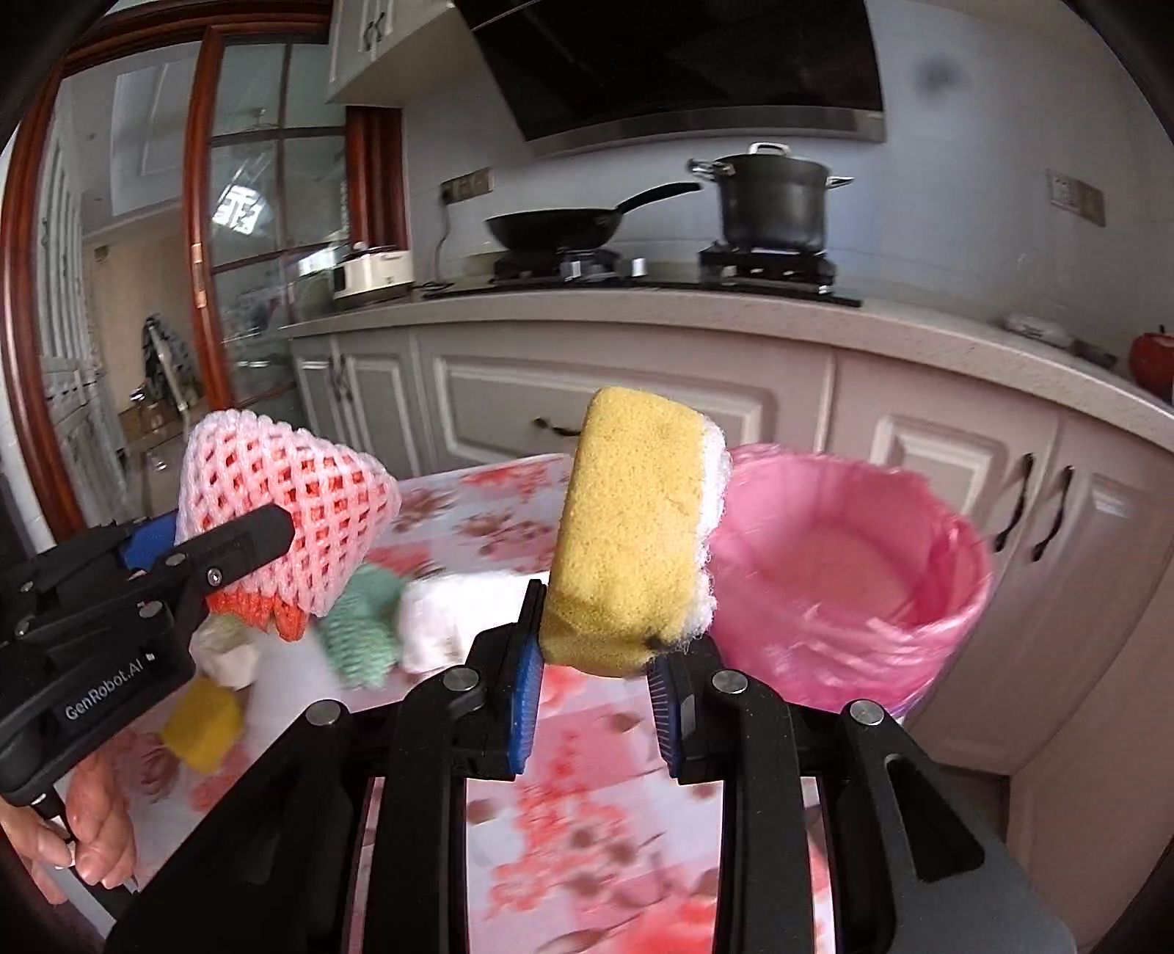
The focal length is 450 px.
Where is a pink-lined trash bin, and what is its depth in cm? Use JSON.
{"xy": [844, 580], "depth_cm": 38.9}
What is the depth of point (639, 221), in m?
1.01
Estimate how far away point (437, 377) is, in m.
0.82
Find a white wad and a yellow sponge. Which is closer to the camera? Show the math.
White wad: pixel (448, 617), depth: about 25.1 cm
Yellow sponge: pixel (632, 536), depth: about 9.5 cm
Compare the depths: 9.5 < 25.1
Answer: yellow sponge
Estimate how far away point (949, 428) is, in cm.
37.9
